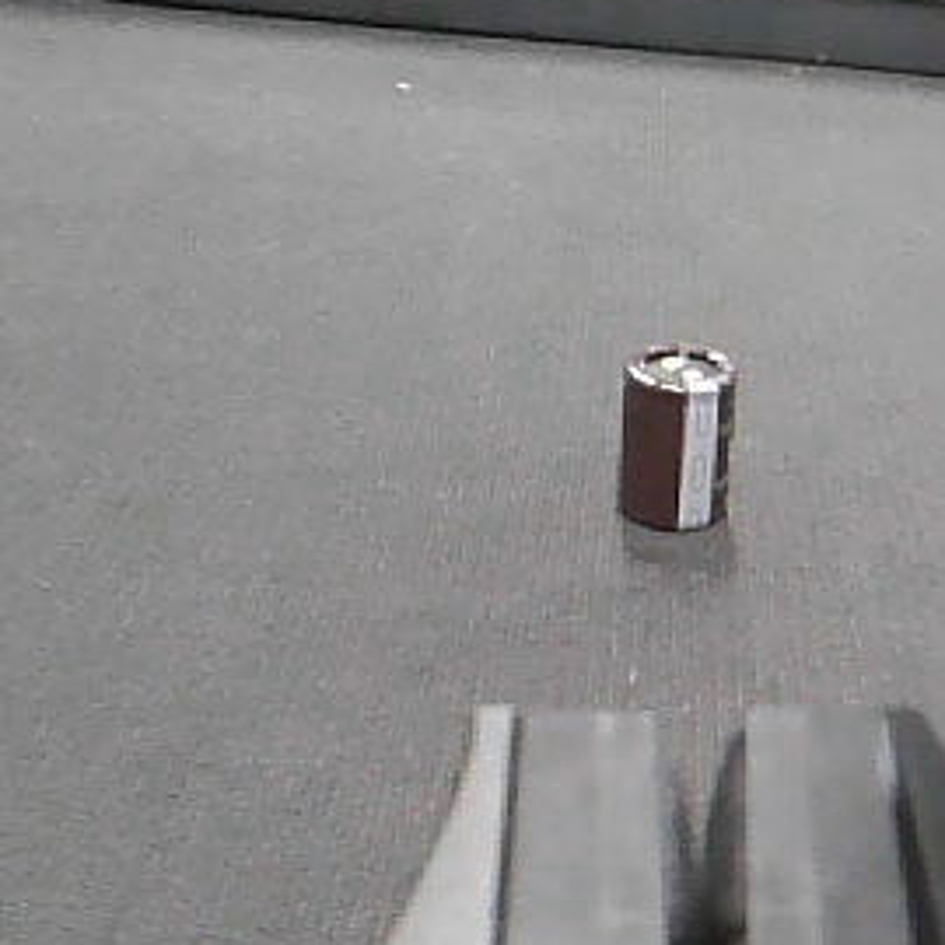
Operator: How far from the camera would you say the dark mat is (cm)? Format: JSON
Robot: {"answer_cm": 46.9}
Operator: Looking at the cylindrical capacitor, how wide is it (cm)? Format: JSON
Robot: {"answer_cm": 2.8}
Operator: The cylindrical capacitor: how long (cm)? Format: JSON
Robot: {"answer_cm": 4.8}
